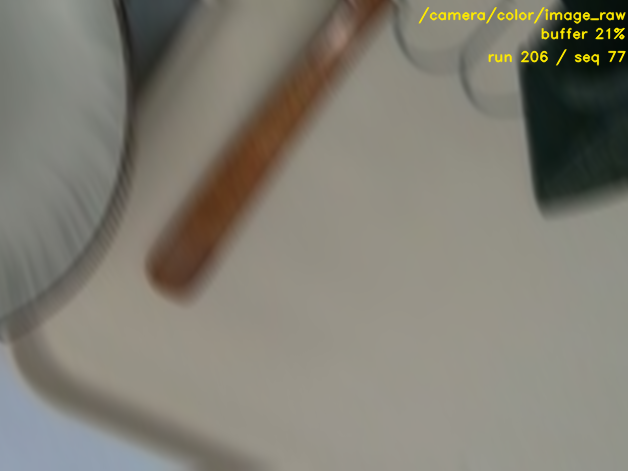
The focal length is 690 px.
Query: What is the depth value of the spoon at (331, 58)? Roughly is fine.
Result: 7 inches
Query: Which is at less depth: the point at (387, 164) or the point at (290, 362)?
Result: the point at (387, 164)
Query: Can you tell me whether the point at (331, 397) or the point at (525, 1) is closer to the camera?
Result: the point at (525, 1)
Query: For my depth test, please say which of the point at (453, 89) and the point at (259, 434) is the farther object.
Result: the point at (259, 434)
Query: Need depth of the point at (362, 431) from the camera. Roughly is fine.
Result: 10 inches
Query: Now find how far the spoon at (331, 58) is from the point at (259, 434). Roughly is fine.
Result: 6 inches
